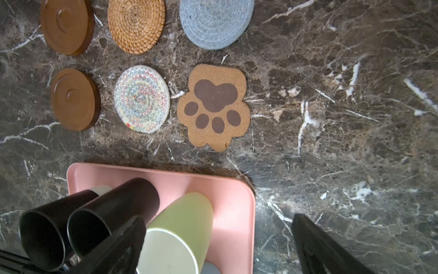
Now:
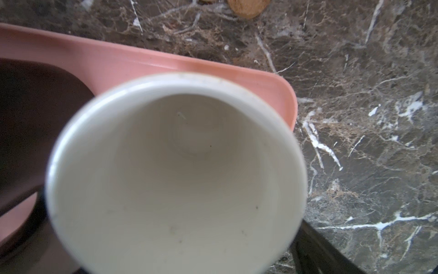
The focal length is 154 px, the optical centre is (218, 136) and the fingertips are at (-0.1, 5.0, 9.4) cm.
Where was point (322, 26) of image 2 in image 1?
[264, 149]
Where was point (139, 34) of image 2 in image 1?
[173, 162]
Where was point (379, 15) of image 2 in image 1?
[303, 138]
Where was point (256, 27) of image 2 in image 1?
[226, 153]
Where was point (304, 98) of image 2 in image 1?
[264, 187]
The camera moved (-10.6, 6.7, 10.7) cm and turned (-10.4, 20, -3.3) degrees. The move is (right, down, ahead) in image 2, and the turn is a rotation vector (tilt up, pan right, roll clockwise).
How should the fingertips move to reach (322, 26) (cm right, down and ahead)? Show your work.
In image 1: (264, 149)
Lens distortion: small
Corrected for the turn = (264, 149) rotated by (10.4, -20, 3.3) degrees = (209, 122)
Disparity in x = 209 - 322 = -113 px
Pixels from centre = 209 - 218 = -9 px
Depth = (focal length × move right - pixels from centre × move ahead) / disparity = (154 × (-10.6) - (-9) × 10.7) / (-113) = (-1632.4 - (-96.3)) / (-113) = -1536.1 / (-113) = 13.6 cm
Right of the camera ≈ 9.2 cm
Down from the camera ≈ -9.1 cm
Offset = (right, down, depth) - fingertips = (9.2, -9.1, 13.6) - (-0.1, 5.0, 9.4) = (9.3, -14.1, 4.2) cm
Between the fingers? no
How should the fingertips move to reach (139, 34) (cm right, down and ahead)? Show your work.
In image 1: (173, 162)
Lens distortion: small, but non-square pixels can throw off triangulation
Depth by eye ≈ 12.4 cm
Right of the camera ≈ -6.4 cm
Down from the camera ≈ -7.7 cm
Offset = (right, down, depth) - fingertips = (-6.4, -7.7, 12.4) - (-0.1, 5.0, 9.4) = (-6.3, -12.7, 3.0) cm
Between the fingers? no
